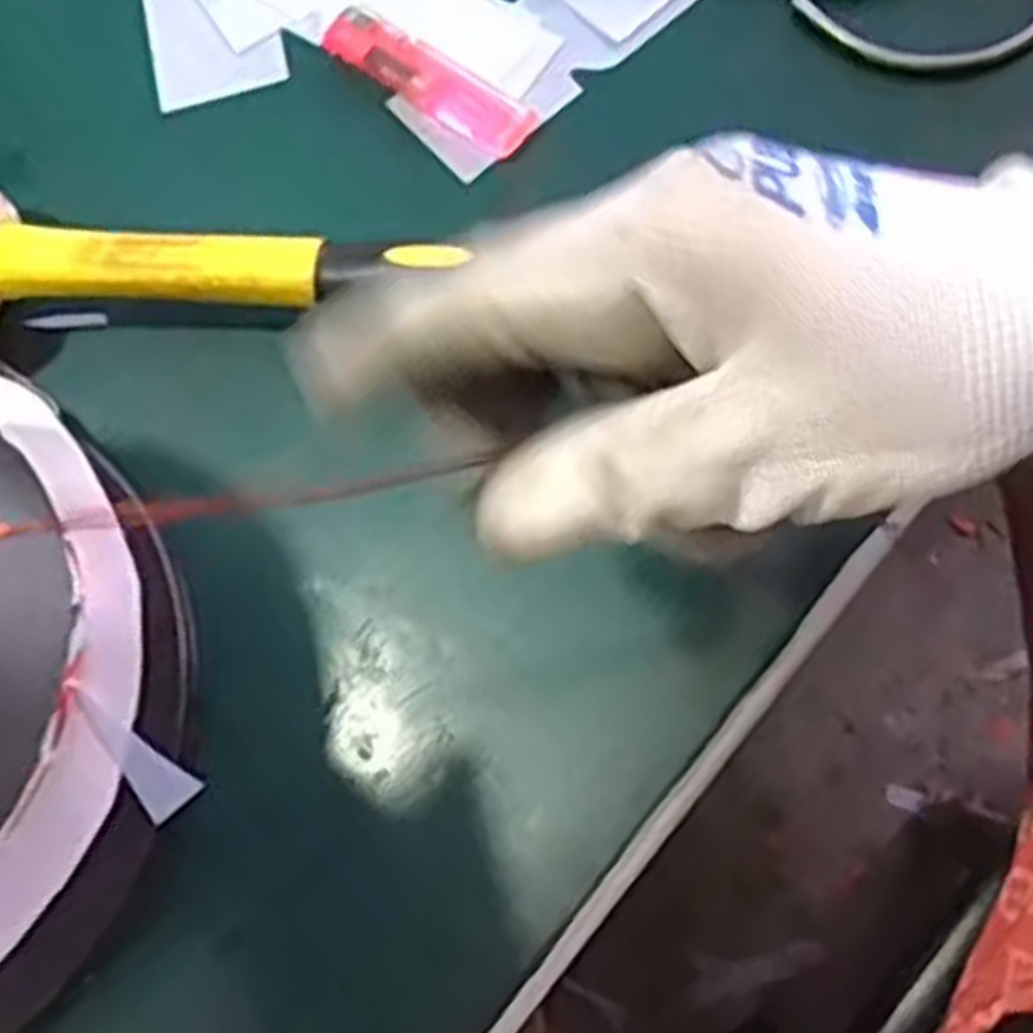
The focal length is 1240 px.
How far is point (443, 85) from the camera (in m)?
0.406
